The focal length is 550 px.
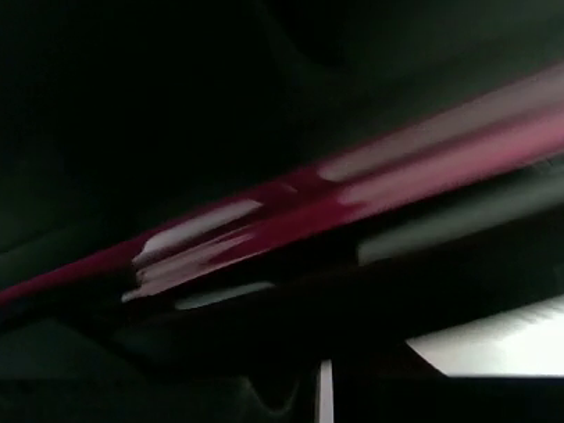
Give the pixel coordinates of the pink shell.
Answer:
(436,176)

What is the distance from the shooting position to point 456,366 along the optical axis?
0.202 meters

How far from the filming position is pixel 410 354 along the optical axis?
8.8 cm

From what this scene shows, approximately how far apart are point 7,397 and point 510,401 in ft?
0.103

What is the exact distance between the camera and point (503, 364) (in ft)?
0.645

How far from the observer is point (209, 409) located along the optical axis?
35 mm

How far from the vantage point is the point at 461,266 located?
0.268 ft

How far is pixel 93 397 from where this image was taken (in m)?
0.036

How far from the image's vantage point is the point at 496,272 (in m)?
0.080

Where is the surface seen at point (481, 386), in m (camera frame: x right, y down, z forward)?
(0.013, 0.011, 0.033)

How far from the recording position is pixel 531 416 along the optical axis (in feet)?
0.105

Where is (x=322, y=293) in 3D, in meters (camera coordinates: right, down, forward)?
(0.007, 0.013, 0.088)
